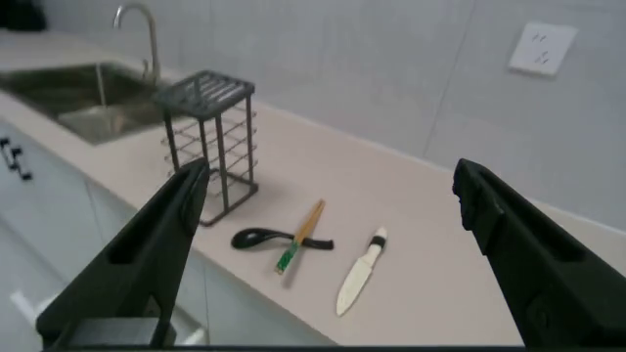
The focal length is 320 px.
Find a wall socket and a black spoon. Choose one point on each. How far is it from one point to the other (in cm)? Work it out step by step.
Wall socket: pixel (540, 49), depth ≈ 66.0 cm
Black spoon: pixel (264, 238), depth ≈ 50.3 cm
Gap in the image plane ≈ 66.6 cm
Depth gap = 66.0 - 50.3 = 15.7 cm
Total distance = √(gap in the image plane² + depth gap²) = √(66.6² + 15.7²) = 68.4 cm
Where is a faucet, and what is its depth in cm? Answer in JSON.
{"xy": [154, 47], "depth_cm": 106.8}
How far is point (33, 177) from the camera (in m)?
0.90
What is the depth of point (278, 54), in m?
0.99
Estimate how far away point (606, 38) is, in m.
0.61
